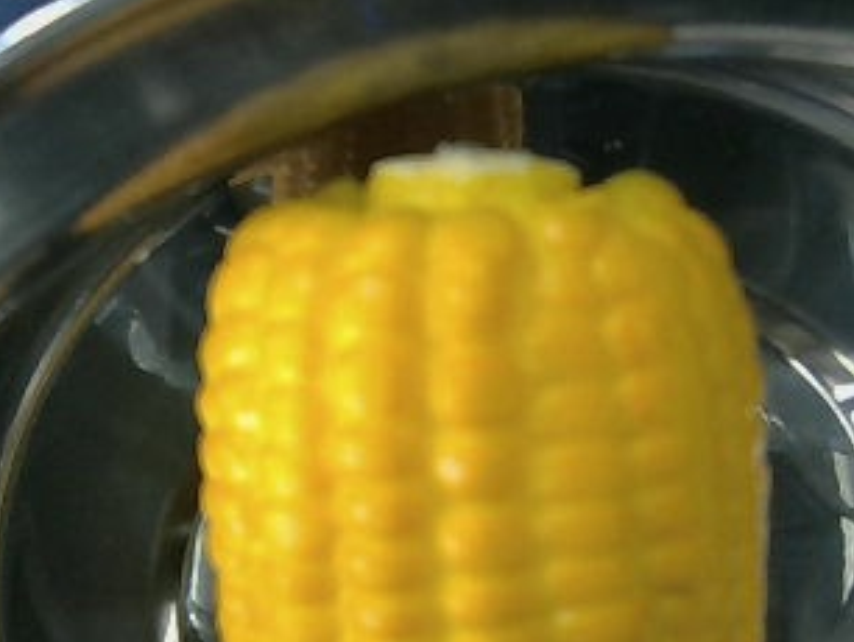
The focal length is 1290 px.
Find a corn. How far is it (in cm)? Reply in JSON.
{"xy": [481, 397], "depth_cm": 10.8}
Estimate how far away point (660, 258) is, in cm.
11.1
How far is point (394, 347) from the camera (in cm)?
10.8
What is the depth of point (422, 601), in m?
0.11
